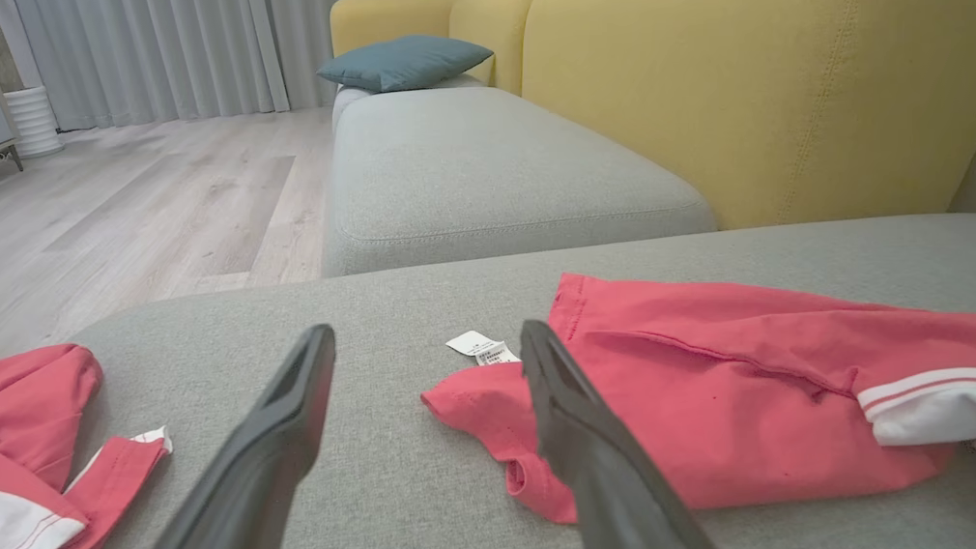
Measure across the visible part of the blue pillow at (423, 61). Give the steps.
Real span ≈ 65.4 cm
Edge pixels: (318, 72), (492, 54)
Span in the image = √((492 - 318)² + (72 - 54)²) = 175 px
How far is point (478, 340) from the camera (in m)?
0.33
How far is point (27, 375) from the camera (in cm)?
30.1
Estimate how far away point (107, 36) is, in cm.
313.6
